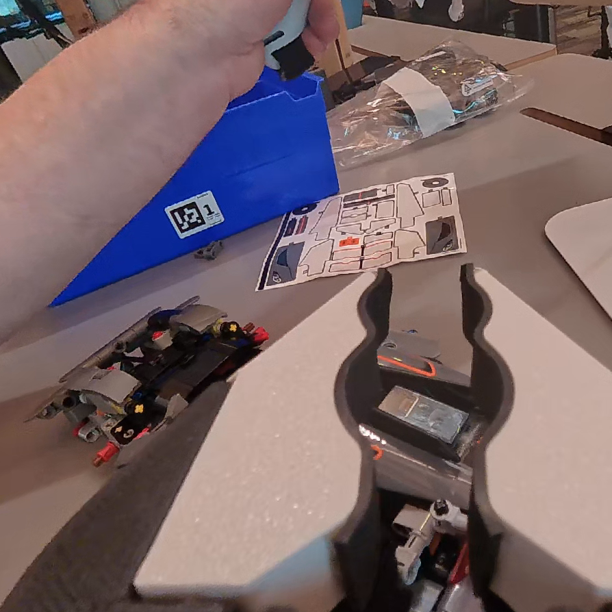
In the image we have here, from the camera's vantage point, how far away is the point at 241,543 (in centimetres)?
7.0

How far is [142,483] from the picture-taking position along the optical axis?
0.081 metres

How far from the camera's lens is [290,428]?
85 mm

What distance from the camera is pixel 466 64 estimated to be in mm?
596

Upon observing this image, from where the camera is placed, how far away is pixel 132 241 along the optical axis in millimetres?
503

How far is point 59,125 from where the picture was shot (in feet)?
1.048

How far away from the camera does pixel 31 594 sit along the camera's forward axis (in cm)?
6.9
